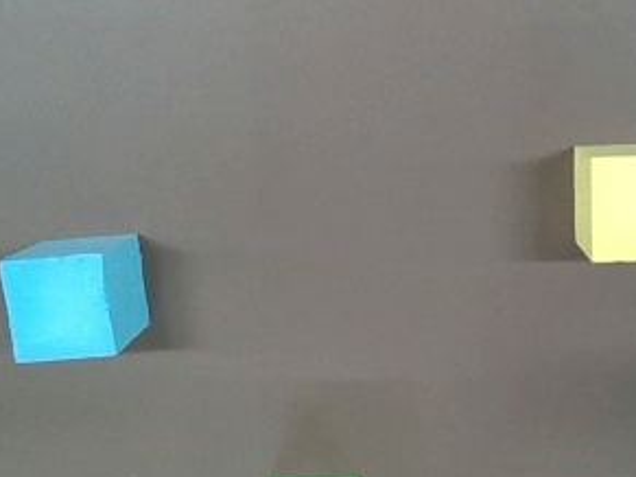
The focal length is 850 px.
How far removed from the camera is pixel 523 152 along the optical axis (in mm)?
508

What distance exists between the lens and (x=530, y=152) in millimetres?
507

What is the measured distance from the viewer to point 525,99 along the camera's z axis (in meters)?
0.501

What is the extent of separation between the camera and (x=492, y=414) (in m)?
0.545

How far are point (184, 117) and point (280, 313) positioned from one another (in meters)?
0.137

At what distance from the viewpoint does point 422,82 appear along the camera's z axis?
0.507 metres

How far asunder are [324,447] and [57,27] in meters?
0.312

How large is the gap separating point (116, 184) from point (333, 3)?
0.577ft

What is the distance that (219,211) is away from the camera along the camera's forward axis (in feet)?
1.774

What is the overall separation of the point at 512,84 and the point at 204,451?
1.020 feet

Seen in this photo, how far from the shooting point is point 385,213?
1.729ft

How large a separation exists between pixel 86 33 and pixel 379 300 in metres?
0.242

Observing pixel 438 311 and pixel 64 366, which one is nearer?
pixel 438 311

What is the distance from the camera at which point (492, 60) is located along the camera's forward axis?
0.499 m

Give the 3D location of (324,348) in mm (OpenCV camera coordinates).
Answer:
(6, 71, 550)

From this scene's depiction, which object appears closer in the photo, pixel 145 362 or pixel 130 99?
pixel 130 99

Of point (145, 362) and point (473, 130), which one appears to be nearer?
point (473, 130)

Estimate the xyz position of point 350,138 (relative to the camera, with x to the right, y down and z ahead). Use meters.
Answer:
(0.021, -0.061, 0.520)

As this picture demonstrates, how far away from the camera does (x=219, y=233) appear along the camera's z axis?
544 mm

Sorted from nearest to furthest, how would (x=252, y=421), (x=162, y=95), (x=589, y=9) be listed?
1. (x=589, y=9)
2. (x=162, y=95)
3. (x=252, y=421)

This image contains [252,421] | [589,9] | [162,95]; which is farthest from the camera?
[252,421]

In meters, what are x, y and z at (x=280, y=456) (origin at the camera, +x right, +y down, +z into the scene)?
(-0.023, 0.143, 0.570)

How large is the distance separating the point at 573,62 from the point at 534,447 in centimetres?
24.9
